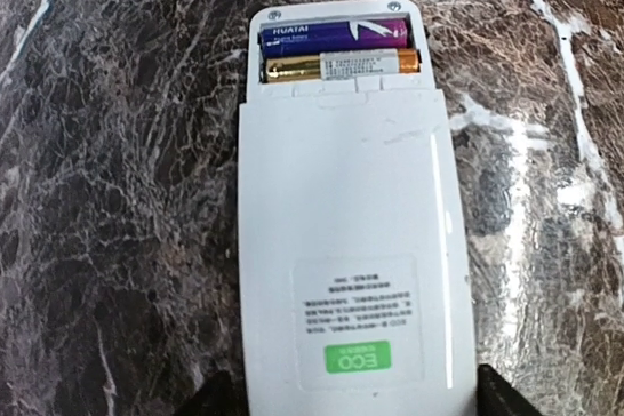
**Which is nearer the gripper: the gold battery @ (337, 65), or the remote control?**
The remote control.

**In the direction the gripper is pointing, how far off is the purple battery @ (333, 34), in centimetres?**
5 cm.

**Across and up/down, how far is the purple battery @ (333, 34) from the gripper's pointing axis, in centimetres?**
1 cm to the left / 8 cm up.

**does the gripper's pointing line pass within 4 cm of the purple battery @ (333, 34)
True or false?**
False.

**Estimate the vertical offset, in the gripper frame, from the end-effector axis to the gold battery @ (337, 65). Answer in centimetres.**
7 cm up.

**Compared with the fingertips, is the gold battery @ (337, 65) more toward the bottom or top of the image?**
Top.

